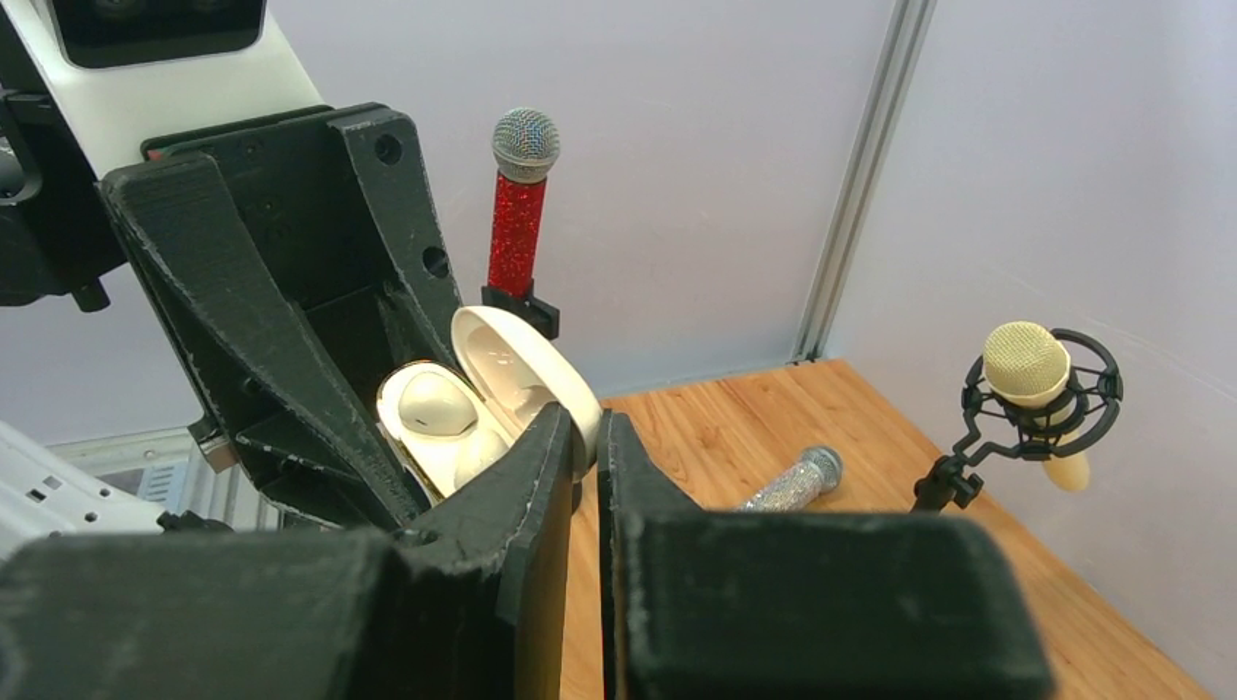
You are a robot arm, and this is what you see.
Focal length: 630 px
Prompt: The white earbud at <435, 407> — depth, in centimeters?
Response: The camera is 14.5 cm from the white earbud at <435, 407>.

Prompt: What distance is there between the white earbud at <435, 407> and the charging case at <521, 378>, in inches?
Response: About 0.8 in.

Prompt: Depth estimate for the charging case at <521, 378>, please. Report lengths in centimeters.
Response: 15.1 cm.

